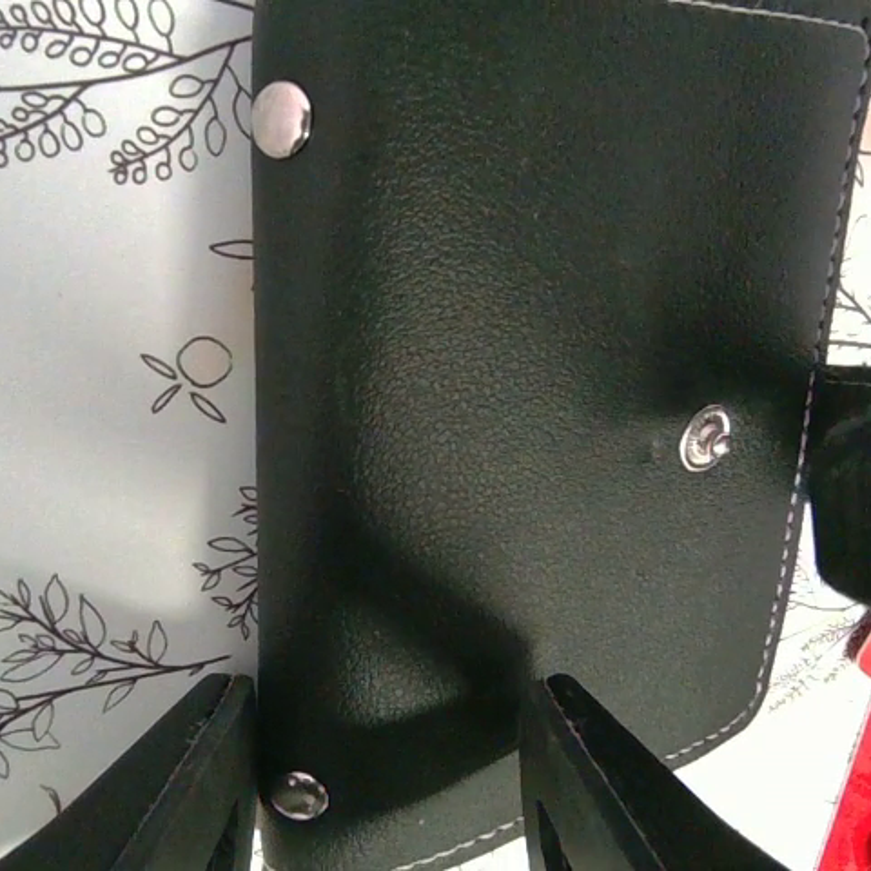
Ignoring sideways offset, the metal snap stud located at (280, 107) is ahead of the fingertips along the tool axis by 0.5 centimetres.
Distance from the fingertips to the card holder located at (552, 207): 6.2 centimetres.
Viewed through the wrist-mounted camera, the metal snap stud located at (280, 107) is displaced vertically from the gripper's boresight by 6.8 centimetres up.
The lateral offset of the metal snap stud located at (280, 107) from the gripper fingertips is 1.1 centimetres left.
